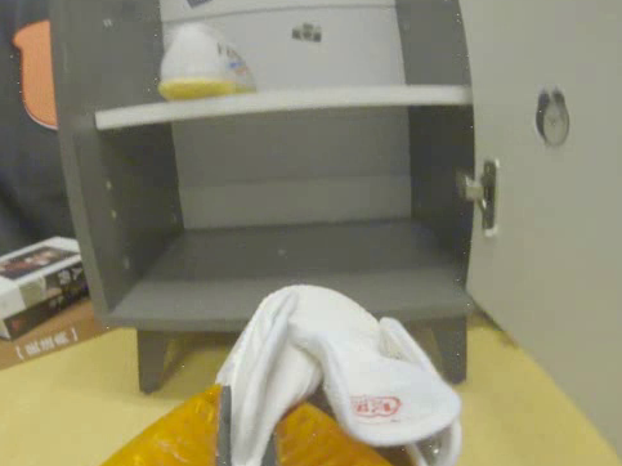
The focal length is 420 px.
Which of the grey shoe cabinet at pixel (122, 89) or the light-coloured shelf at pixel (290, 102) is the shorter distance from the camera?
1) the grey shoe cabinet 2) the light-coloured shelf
2
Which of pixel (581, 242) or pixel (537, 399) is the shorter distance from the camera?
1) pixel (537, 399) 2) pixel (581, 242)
2
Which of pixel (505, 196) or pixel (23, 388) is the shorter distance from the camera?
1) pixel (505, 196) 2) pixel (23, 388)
1
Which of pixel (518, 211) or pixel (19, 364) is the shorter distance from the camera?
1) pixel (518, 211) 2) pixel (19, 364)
1
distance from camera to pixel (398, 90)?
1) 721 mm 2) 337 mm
2
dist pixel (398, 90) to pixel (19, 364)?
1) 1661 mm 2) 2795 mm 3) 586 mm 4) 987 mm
3
